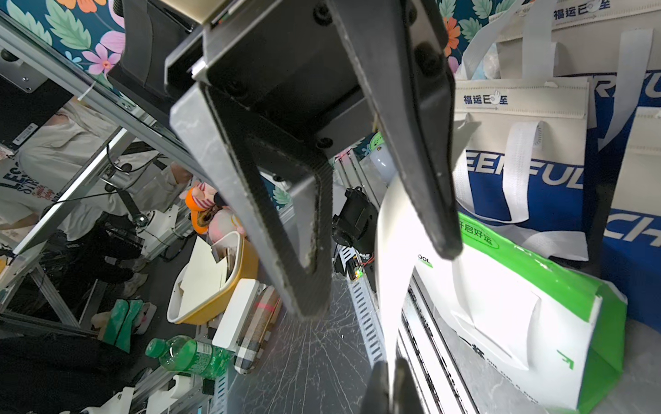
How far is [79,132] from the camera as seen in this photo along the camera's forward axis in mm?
1276

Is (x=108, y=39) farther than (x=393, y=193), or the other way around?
(x=108, y=39)

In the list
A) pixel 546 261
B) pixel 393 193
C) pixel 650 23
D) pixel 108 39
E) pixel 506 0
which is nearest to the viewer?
pixel 393 193

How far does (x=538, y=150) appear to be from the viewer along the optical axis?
29.0cm

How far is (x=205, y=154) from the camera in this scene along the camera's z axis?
11.7 cm

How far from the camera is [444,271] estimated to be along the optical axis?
29.6 centimetres

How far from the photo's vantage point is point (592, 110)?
0.245 m

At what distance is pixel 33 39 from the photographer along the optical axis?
2.014 feet

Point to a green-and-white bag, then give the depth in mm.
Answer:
(523, 315), 225 mm

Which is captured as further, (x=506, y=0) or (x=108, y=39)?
(x=506, y=0)

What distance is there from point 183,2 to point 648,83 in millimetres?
415

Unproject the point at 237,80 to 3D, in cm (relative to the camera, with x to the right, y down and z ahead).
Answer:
(-3.2, -4.2, 11.6)

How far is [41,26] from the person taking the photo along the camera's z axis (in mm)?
604

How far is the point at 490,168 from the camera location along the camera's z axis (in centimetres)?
34.3

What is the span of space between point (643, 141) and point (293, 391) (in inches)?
24.43

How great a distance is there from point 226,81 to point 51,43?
704 mm

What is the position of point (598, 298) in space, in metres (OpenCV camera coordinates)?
(0.161, 0.052, 0.161)

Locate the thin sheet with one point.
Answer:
(392, 238)

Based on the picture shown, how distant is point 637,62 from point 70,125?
158.0 centimetres
